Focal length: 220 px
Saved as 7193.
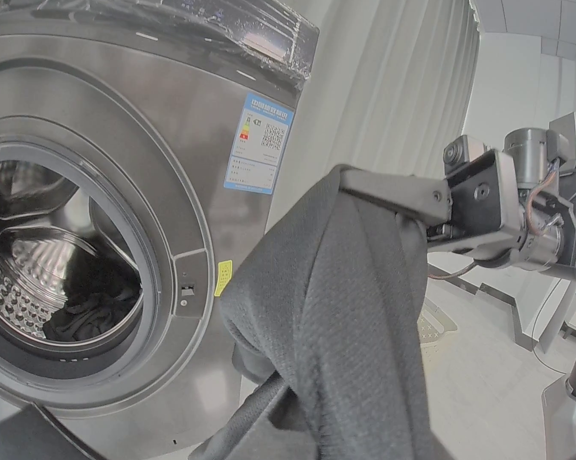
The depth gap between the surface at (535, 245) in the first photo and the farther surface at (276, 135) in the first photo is 16.2 cm.
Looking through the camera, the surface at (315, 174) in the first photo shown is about 87.3 cm away.
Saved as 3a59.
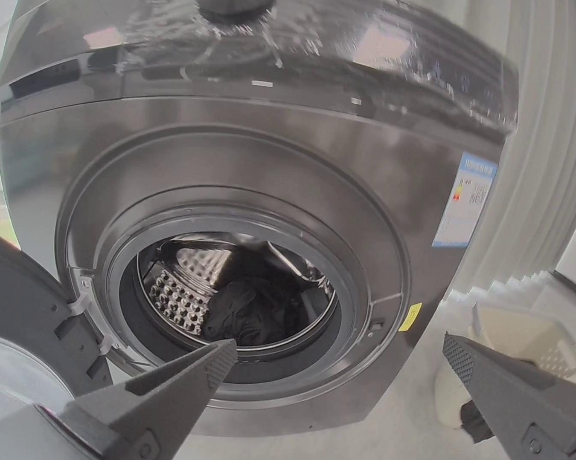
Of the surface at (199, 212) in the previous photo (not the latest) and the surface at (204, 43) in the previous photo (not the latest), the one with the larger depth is the surface at (199, 212) in the previous photo (not the latest).
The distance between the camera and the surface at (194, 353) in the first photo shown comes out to 31.1 cm.
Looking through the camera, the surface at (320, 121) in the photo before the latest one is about 79.7 cm away.
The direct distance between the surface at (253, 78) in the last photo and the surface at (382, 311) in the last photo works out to 29.2 cm.
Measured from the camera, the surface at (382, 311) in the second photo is 26.6 cm away.
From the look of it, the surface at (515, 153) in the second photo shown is 58.6 cm from the camera.
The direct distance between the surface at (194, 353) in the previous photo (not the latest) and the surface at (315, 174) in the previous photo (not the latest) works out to 74.0 cm.
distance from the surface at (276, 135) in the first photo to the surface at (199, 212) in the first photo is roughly 12.9 cm
